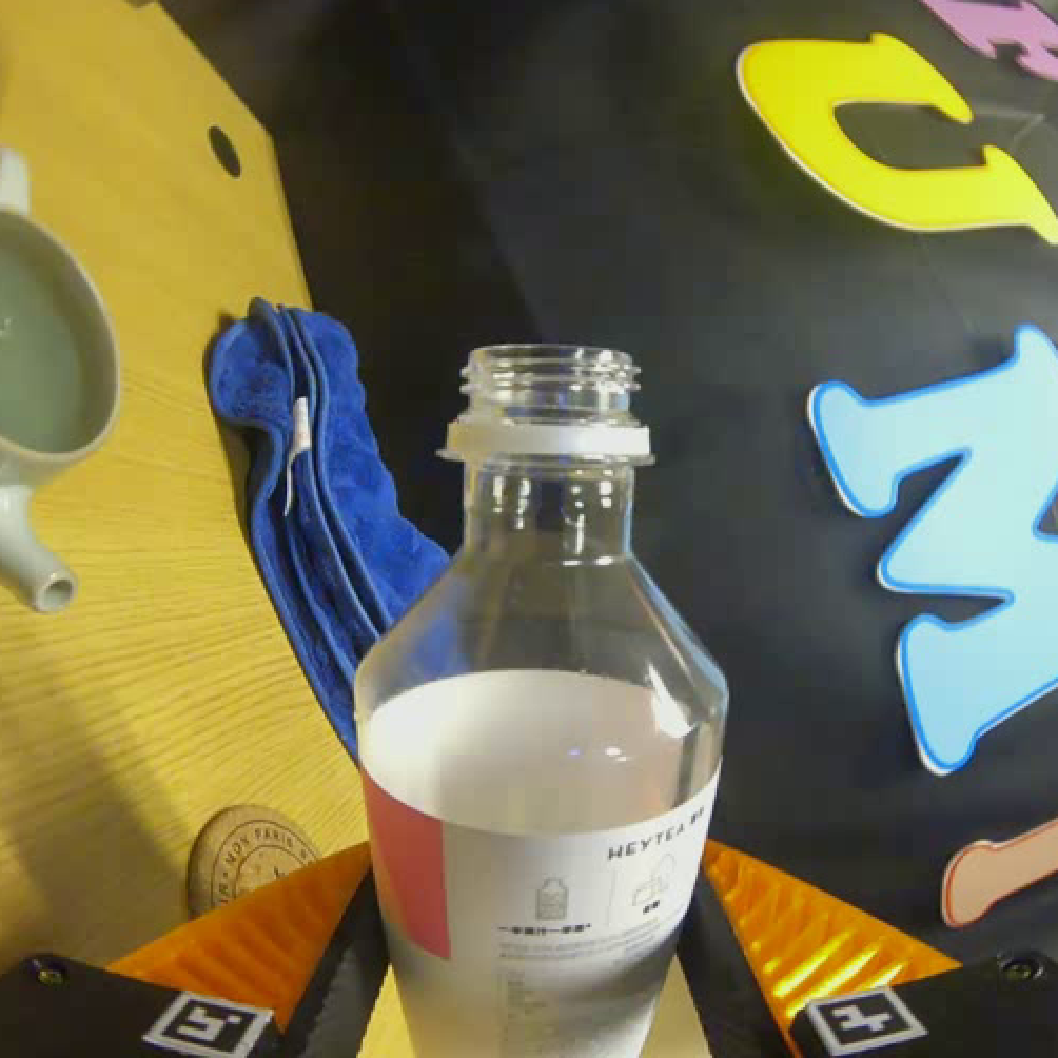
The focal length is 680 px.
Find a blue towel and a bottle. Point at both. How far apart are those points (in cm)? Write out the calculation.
Blue towel: pixel (350, 563), depth ~ 29.3 cm
Bottle: pixel (538, 679), depth ~ 9.1 cm
Offset in the image plane ~ 8.1 cm
Depth offset = 29.3 - 9.1 = 20.2 cm
Straight-line distance = sqrt(offset in the image plane**2 + depth offset**2) = sqrt(8.1**2 + 20.2**2) = 21.8 cm
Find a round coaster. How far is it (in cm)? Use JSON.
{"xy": [247, 848], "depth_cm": 16.8}
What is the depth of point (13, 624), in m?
0.131
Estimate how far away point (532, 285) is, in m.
0.471
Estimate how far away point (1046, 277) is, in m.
0.427
